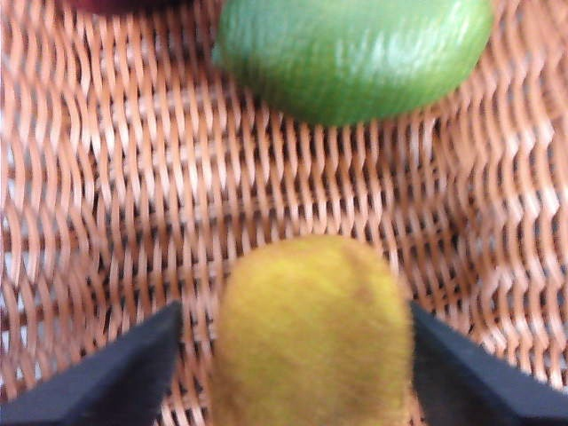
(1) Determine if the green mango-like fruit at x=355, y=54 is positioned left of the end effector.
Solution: no
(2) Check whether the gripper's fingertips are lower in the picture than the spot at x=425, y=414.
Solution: No.
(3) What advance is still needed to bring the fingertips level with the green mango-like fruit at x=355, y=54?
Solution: About 1.0 centimeters along the axis.
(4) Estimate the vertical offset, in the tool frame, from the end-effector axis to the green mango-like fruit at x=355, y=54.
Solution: Shift 7.3 centimeters up.
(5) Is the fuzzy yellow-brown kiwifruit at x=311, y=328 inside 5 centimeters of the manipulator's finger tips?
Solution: yes
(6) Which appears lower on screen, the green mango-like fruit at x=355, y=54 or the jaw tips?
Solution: In the image, the jaw tips appear lower than the green mango-like fruit at x=355, y=54.
